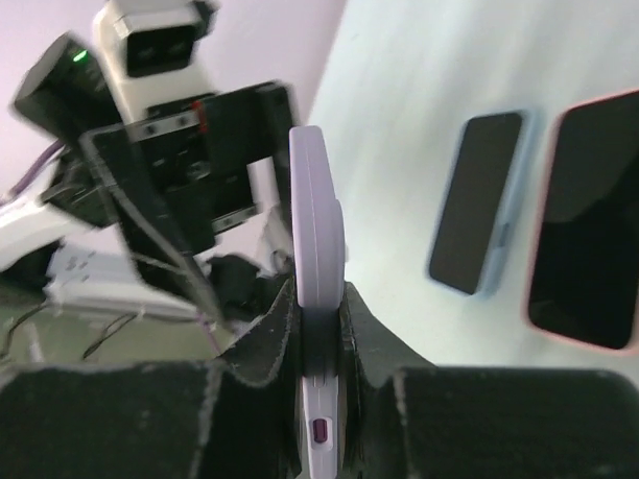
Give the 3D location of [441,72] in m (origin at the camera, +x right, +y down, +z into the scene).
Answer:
(0.127, -0.174, 0.421)

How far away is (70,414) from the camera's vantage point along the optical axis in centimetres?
3.2

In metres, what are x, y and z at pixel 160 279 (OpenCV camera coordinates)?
(-0.100, 0.025, 0.257)

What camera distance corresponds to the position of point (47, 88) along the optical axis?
0.854 ft

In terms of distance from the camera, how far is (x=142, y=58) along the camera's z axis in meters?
0.221

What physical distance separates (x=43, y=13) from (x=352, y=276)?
640 mm

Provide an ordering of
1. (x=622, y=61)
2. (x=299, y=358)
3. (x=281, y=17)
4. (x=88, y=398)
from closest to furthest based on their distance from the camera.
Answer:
(x=88, y=398), (x=299, y=358), (x=622, y=61), (x=281, y=17)

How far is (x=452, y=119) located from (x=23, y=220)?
423 millimetres

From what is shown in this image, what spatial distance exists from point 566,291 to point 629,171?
2.96 inches

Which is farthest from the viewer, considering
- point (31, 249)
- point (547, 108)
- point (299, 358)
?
point (31, 249)

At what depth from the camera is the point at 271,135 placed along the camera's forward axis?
27.9 centimetres

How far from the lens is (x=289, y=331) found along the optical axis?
95mm

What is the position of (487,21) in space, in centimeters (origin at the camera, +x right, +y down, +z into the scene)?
(15.5, -20.1, 37.1)

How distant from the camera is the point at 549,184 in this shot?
0.264m

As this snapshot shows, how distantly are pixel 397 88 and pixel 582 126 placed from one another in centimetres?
28.2

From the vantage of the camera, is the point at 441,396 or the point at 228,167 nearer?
the point at 441,396

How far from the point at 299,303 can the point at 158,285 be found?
0.174m

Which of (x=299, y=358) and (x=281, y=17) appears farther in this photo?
(x=281, y=17)

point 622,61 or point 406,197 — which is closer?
point 622,61

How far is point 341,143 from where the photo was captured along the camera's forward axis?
0.625 metres

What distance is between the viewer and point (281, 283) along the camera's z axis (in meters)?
0.622

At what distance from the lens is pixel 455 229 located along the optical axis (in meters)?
0.341

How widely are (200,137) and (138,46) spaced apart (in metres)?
0.066
